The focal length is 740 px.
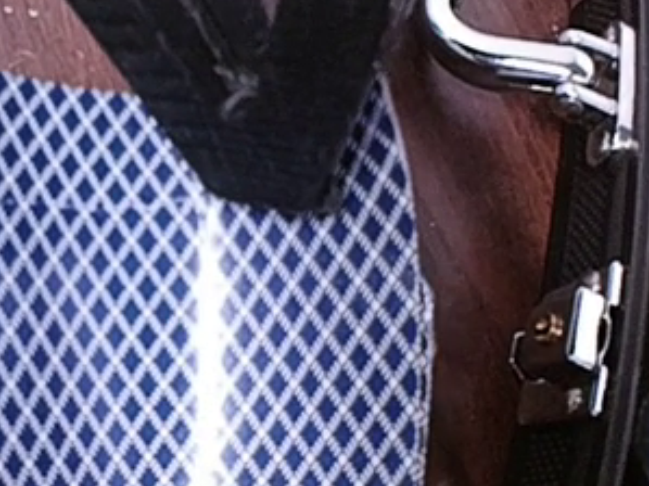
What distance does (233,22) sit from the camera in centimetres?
7.3

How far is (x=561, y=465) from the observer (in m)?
0.115

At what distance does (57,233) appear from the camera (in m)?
0.083

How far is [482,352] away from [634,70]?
6.4 centimetres

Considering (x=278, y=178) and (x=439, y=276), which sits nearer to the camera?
(x=278, y=178)

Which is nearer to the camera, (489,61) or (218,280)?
(218,280)

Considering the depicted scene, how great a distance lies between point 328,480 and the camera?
8.3cm

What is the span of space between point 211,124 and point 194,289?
2.0 cm

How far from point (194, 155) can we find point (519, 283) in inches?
3.47

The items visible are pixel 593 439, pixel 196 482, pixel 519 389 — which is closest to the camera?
pixel 196 482

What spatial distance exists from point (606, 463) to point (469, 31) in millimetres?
87

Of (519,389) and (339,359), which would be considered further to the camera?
(519,389)

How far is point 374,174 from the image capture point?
9.0 cm

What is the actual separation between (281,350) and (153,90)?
0.033 m

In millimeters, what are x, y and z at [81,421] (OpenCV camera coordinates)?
(-27, 20, 78)

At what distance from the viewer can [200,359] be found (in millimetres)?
84

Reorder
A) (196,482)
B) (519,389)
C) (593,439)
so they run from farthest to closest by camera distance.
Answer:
1. (519,389)
2. (593,439)
3. (196,482)

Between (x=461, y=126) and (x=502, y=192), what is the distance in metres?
0.016

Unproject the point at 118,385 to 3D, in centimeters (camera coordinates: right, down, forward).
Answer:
(-2.3, 1.6, 8.1)

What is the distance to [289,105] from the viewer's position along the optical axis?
72 mm

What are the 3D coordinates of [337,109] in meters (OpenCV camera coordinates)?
(0.001, -0.013, 0.072)

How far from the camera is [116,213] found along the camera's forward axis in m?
0.085

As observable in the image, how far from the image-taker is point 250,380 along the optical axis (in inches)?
3.33
